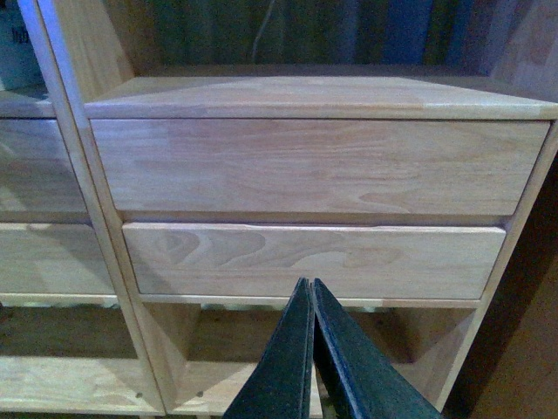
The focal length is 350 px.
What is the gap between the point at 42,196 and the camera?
0.483 m

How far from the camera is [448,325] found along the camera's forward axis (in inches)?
27.20

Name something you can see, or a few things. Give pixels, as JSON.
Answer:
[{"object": "open cubby", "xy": [219, 350]}]

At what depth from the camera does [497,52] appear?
20.09 inches

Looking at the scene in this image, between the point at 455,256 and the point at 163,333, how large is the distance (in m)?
0.576

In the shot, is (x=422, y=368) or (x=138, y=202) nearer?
(x=138, y=202)

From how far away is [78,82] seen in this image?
1.316 ft

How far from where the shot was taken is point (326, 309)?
8.3 cm

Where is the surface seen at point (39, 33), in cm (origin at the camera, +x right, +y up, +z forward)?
(-25.4, 19.1, 36.6)

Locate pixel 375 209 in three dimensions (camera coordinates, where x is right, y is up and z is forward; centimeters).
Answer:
(13.1, 0.6, 47.2)

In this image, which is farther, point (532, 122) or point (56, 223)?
point (56, 223)

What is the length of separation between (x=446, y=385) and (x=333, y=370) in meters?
0.793

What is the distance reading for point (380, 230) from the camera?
0.491 m

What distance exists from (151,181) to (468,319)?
1.880ft

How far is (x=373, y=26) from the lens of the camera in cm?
72.3

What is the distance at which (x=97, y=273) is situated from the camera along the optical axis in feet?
1.828

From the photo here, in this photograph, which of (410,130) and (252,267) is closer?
(410,130)

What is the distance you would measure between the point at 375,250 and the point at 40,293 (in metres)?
0.560
